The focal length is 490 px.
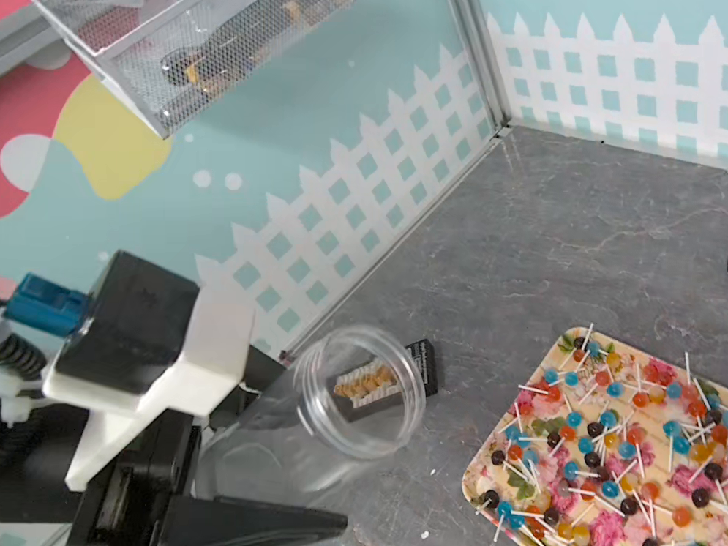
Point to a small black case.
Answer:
(426, 364)

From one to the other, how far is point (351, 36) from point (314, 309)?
387 mm

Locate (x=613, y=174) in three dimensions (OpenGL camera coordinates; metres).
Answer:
(0.358, 0.134, -0.655)

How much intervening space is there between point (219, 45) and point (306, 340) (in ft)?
1.214

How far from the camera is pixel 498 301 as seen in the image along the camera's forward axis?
2.005ft

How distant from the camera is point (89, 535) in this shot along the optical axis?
20.6 centimetres

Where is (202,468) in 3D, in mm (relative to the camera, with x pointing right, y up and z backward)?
(-69, -83, -240)

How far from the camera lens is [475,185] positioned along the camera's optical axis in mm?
798

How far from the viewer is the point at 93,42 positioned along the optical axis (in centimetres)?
57.1

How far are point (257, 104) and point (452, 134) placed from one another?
34.5 centimetres

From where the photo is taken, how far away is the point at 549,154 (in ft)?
2.478

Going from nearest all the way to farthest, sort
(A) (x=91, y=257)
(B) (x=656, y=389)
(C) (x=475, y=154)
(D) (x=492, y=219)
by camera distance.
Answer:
(B) (x=656, y=389), (A) (x=91, y=257), (D) (x=492, y=219), (C) (x=475, y=154)

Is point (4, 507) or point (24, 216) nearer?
point (4, 507)

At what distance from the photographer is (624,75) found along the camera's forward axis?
2.153 feet

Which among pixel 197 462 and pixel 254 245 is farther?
pixel 254 245

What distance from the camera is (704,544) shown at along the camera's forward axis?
32.6 cm

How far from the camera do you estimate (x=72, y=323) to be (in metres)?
0.176

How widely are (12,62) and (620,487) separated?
26.53 inches
